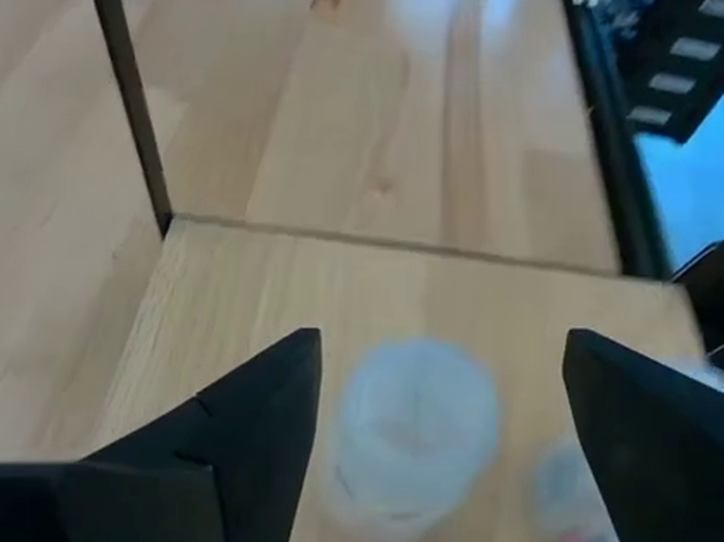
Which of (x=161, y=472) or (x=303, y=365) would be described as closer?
(x=161, y=472)

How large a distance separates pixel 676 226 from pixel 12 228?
1.560 m

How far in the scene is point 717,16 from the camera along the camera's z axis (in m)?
0.521

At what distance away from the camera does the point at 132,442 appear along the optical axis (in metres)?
0.067

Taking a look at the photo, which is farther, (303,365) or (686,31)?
(686,31)

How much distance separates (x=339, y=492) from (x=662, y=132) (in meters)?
0.621

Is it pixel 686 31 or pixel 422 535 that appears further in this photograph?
pixel 686 31

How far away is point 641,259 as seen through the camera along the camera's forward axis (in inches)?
11.14

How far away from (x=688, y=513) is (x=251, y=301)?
0.480ft

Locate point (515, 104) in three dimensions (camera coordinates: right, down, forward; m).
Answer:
(0.099, -0.107, 0.351)

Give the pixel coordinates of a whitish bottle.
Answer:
(412, 425)

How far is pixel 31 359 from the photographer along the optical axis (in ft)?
0.707

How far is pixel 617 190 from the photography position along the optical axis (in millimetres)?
315

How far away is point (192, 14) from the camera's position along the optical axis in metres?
0.361

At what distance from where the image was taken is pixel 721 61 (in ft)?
1.803

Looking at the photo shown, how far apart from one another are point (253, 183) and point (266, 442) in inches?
8.62

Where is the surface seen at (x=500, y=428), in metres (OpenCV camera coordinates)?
(0.044, 0.050, 0.175)

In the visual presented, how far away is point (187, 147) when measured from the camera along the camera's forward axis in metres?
0.291
